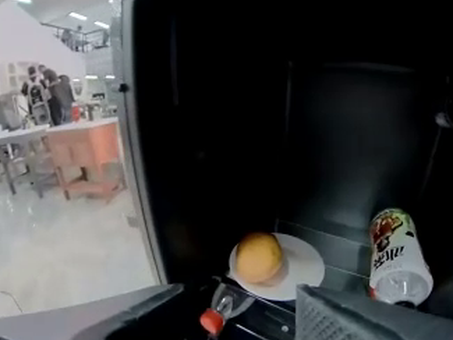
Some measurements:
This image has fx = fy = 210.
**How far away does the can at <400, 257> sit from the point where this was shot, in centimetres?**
It's roughly 23.3 cm from the lens.

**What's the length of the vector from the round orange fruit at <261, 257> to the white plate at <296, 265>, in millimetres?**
Looks like 86 mm.

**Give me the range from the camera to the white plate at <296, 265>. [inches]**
Around 13.1 in.

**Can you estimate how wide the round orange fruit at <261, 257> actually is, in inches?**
I'd put it at 2.8 in.

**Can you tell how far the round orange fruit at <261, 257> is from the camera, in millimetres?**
Depth: 288 mm.

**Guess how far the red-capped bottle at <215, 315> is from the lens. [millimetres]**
298 mm.

